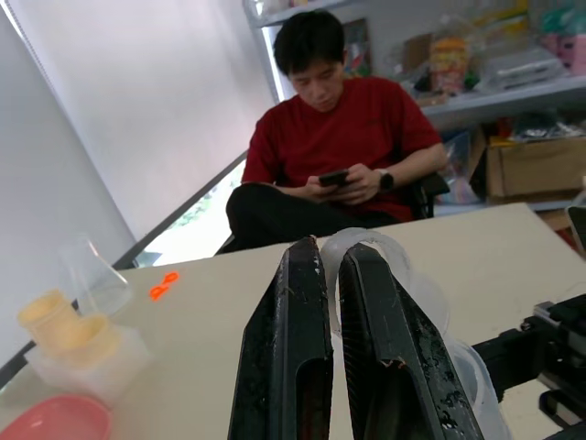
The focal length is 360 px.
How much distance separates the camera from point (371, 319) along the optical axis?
65mm

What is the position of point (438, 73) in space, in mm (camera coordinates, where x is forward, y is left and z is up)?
(1441, -587, 598)

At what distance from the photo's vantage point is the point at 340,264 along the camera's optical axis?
92 millimetres

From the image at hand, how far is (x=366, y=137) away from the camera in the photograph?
3.358 ft

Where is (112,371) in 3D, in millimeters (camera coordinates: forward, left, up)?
(400, 202, -168)

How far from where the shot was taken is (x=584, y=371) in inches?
5.82

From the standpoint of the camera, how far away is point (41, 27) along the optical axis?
0.798m

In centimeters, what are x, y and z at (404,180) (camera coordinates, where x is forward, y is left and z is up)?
(96.9, -30.0, 11.2)

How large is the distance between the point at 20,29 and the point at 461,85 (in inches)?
56.20

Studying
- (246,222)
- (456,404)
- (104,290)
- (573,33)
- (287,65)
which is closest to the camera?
(456,404)

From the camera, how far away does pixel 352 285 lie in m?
0.076

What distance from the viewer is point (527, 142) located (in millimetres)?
1303

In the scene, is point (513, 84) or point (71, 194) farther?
point (513, 84)

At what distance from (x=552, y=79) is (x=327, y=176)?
0.996 meters

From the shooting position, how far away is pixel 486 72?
136.7 centimetres

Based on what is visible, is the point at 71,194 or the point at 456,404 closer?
the point at 456,404

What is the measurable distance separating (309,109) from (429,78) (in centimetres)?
70.6

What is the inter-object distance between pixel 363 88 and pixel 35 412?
100.4 centimetres

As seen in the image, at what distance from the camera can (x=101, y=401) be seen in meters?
0.389

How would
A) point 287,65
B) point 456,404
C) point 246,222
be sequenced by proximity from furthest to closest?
point 287,65 > point 246,222 > point 456,404

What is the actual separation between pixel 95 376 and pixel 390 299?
0.422 metres

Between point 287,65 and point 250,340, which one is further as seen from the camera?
point 287,65

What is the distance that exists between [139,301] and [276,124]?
707mm
